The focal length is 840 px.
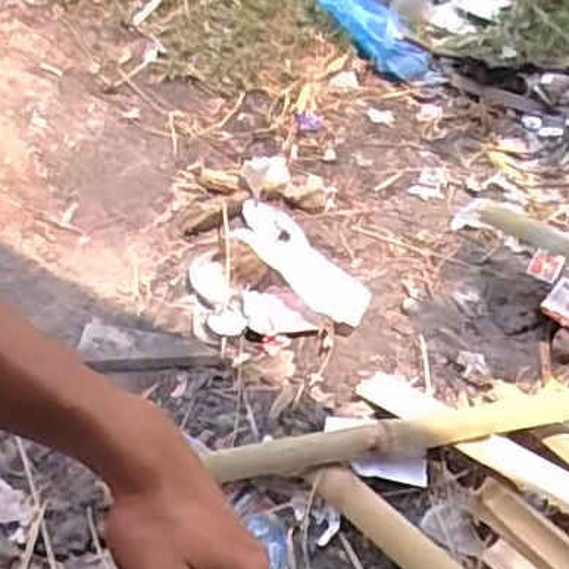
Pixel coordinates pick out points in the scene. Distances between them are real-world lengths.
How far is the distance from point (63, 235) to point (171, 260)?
13.1 cm

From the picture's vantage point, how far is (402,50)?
1300mm

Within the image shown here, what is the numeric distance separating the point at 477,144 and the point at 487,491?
0.594 metres

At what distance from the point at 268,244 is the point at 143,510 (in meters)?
0.615

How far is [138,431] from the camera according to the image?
456 mm

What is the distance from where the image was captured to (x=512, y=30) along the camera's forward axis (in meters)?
1.400

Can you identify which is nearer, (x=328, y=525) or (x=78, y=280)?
(x=328, y=525)

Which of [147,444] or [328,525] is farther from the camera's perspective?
[328,525]

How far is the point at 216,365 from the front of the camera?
2.991ft

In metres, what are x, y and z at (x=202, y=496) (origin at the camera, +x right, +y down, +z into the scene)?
(-0.043, 0.113, 0.456)

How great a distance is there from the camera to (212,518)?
1.473ft

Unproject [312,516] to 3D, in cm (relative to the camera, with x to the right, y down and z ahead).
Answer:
(2.7, 22.2, 80.4)

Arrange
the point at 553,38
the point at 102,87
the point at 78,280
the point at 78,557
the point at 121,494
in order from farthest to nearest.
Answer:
the point at 553,38 > the point at 102,87 > the point at 78,280 > the point at 78,557 > the point at 121,494

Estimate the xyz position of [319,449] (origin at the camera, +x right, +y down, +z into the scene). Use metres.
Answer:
(0.035, 0.159, 0.814)

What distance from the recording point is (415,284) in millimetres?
1005

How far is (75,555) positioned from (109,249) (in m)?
0.381

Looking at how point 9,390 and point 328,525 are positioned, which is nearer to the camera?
point 9,390

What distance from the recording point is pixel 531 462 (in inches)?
31.41

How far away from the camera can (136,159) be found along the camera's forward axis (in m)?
1.116

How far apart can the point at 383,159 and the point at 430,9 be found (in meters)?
0.367

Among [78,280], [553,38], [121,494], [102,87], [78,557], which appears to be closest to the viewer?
[121,494]

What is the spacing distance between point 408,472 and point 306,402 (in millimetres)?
139

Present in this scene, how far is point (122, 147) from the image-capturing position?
3.711 ft
